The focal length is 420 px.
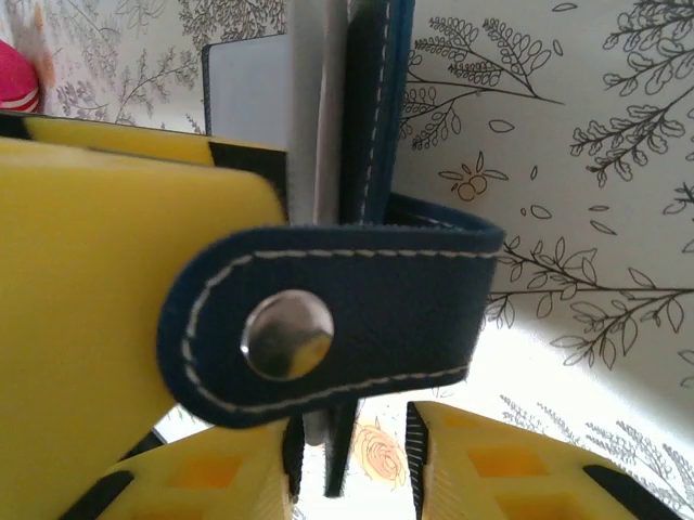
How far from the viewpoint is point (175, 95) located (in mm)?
212

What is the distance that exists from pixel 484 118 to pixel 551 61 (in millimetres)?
19

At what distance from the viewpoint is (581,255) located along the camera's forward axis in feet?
0.32

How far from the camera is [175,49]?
0.20 meters

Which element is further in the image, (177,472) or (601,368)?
(601,368)

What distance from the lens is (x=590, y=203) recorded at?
95mm

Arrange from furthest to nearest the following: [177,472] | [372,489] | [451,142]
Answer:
[372,489], [451,142], [177,472]

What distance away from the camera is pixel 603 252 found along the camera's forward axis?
0.10 metres

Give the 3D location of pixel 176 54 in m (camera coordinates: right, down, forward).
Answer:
(-0.085, -0.100, 0.204)

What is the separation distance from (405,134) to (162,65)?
158 mm

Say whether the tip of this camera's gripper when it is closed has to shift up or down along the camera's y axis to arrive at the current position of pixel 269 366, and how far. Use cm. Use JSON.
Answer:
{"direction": "up", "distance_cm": 2.4}

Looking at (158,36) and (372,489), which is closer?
(372,489)

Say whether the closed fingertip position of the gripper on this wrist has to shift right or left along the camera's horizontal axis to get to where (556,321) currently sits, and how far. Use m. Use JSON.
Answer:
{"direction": "right", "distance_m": 0.051}

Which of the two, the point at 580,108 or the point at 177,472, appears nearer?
the point at 177,472

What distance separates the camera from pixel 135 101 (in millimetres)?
245

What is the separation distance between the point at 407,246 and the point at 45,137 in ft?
0.27

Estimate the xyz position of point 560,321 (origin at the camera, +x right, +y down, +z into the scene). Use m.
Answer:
(0.052, 0.015, 0.105)

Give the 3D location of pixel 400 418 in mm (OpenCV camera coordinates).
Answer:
(18, 56, 149)

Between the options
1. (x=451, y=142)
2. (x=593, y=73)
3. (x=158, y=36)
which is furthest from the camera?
(x=158, y=36)

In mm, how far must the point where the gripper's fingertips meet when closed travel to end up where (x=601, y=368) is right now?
60

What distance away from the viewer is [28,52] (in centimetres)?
37.2

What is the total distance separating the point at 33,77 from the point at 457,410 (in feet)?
1.47

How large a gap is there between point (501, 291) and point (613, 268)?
1.09 inches

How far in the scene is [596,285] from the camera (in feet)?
0.32

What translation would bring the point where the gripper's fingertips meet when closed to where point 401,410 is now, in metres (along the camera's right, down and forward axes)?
(0.017, 0.017, 0.054)

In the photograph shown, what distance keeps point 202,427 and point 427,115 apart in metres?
0.24

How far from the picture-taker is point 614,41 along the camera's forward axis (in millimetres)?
86
